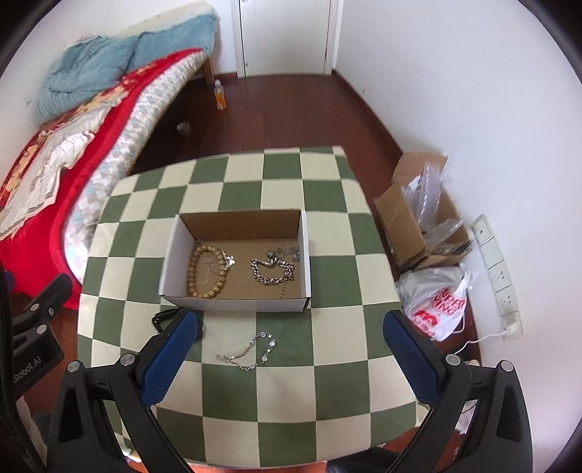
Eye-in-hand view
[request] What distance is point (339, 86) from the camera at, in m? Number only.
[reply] 1.597
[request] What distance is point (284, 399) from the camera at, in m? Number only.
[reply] 0.238
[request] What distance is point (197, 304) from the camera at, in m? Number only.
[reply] 0.260
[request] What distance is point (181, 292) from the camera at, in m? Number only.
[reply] 0.283
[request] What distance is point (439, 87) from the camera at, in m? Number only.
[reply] 0.596
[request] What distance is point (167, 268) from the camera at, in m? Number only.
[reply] 0.247
